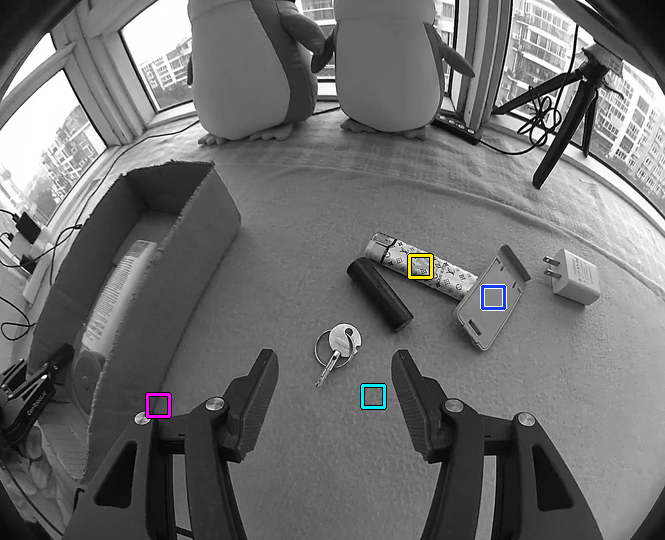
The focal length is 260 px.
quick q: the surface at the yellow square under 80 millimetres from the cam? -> no
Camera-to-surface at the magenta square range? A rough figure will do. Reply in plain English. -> Roughly 147 millimetres from the viewpoint.
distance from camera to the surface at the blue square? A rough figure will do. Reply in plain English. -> Roughly 150 millimetres.
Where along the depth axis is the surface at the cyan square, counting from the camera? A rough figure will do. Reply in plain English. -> Looks like 142 millimetres.
